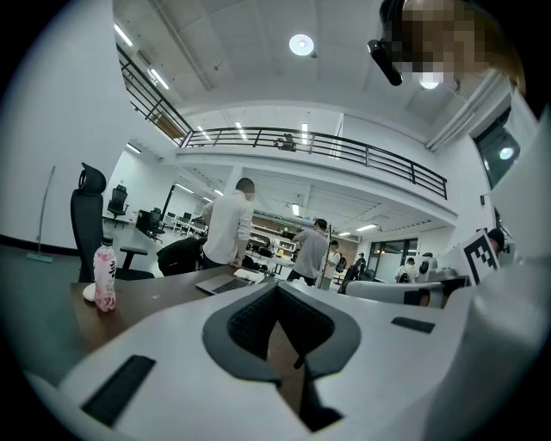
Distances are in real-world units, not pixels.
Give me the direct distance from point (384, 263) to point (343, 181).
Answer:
The estimated distance from point (343, 181) to point (384, 263) is 5.34 m.
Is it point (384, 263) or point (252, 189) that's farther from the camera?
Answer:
When point (384, 263) and point (252, 189) are compared by camera distance, the farther is point (384, 263).
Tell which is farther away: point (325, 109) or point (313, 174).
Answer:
Looking at point (325, 109) and point (313, 174), the one further back is point (325, 109).
